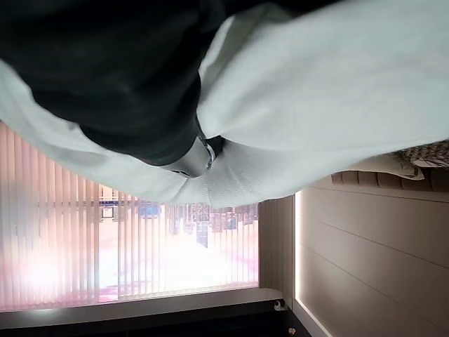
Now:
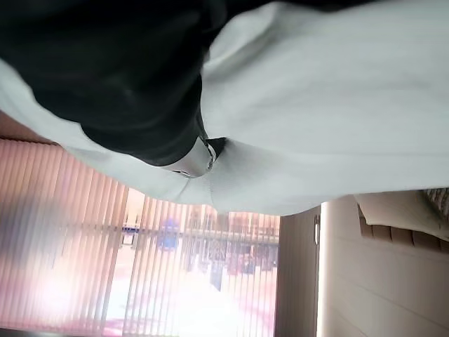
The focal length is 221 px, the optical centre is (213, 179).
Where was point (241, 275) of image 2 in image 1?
[225, 231]
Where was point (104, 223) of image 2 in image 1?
[79, 200]
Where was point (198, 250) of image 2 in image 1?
[182, 214]
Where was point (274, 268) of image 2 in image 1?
[255, 221]
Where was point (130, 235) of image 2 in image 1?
[109, 208]
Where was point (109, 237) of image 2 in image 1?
[87, 213]
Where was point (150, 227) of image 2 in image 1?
[129, 198]
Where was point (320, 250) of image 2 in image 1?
[295, 200]
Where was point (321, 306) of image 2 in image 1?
[297, 247]
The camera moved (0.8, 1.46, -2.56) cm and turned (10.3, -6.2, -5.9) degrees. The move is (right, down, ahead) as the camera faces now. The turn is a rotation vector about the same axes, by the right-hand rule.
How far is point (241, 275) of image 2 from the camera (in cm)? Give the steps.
In image 1: (225, 231)
Lens distortion: small
Without the rotation = (225, 231) rotated by (-10.3, 6.2, 5.9) degrees = (243, 278)
Parallax in y = 278 - 275 = 3 px, too small to triangulate
Depth: about 179.4 cm
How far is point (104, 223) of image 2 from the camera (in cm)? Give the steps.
In image 1: (79, 200)
Lens distortion: small
Without the rotation = (79, 200) rotated by (-10.3, 6.2, 5.9) degrees = (103, 226)
Parallax in y = 226 - 223 = 3 px, too small to triangulate
Depth: about 178.0 cm
